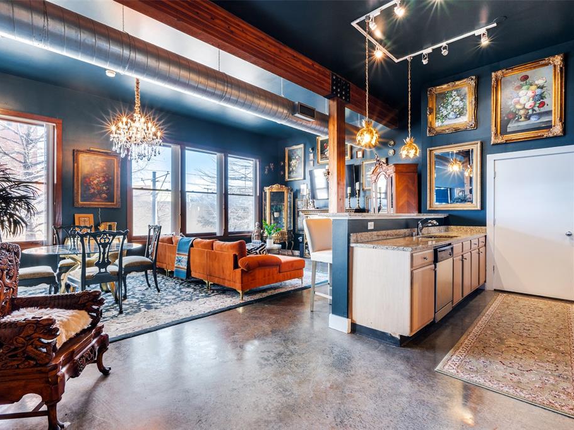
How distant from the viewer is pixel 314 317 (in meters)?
3.66

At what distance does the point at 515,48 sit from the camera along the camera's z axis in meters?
4.53

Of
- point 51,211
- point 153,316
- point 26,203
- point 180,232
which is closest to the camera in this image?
point 26,203

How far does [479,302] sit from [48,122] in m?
7.94

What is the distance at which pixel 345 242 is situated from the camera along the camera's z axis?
321cm

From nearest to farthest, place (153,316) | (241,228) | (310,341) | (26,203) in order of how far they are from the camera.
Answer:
(26,203)
(310,341)
(153,316)
(241,228)

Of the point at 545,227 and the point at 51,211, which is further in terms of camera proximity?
the point at 51,211

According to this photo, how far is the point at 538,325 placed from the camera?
3.45 m

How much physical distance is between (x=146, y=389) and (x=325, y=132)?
5.47 m

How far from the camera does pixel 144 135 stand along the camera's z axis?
16.5 ft

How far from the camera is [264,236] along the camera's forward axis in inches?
359

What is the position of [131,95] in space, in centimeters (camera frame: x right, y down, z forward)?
(-325, -249, 619)

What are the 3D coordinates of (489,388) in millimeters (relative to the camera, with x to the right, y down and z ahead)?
(1457, 1251, 2193)

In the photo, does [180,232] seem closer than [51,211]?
No

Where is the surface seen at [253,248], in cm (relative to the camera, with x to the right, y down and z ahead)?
(-69, 68, 611)

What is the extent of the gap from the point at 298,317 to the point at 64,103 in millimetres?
6059

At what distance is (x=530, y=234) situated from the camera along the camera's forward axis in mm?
4676

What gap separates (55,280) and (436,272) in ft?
15.6

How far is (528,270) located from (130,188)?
7641 millimetres

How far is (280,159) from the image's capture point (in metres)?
9.87

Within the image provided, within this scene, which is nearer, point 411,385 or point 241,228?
point 411,385

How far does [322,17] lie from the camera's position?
3.55 m

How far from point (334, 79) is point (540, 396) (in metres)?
4.50
